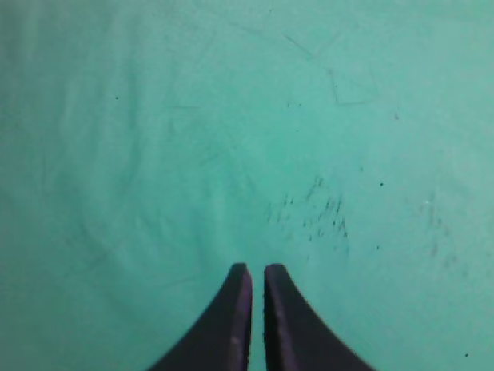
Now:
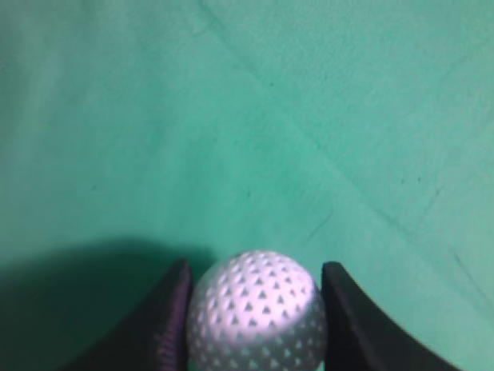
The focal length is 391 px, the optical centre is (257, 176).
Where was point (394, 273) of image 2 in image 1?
[259, 53]
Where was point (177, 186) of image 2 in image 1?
[129, 43]
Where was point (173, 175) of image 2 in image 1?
[126, 39]
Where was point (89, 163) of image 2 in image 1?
[75, 45]
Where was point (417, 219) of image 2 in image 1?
[266, 25]
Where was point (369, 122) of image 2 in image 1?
out of view
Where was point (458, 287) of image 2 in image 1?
[294, 50]
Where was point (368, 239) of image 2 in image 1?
[242, 41]
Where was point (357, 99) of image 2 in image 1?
out of view
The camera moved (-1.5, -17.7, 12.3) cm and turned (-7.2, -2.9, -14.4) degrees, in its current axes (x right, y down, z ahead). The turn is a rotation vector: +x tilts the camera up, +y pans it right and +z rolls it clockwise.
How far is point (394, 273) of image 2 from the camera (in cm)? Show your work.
Match in image 1: (259, 53)
Lens distortion: small
With the camera's turn undone = (259, 53) rotated by (7.2, 2.9, 14.4) degrees = (318, 4)
Shift in y = 4 - 273 = -269 px
Pixels from centre = 4 - 176 = -172 px
Depth = (focal length × move down - pixels from centre × move ahead) / shift = (391 × (-17.7) - (-172) × 12.3) / (-269) = (-6920.7 - (-2115.6)) / (-269) = -4805.1 / (-269) = 17.9 cm
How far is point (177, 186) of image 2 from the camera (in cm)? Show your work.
Match in image 1: (129, 43)
Lens distortion: small
With the camera's turn undone = (129, 43) rotated by (7.2, 2.9, 14.4) degrees = (188, -39)
Shift in y = -39 - 186 = -225 px
Pixels from centre = -39 - 176 = -215 px
Depth = (focal length × move down - pixels from centre × move ahead) / shift = (391 × (-17.7) - (-215) × 12.3) / (-225) = (-6920.7 - (-2644.5)) / (-225) = -4276.2 / (-225) = 19.0 cm
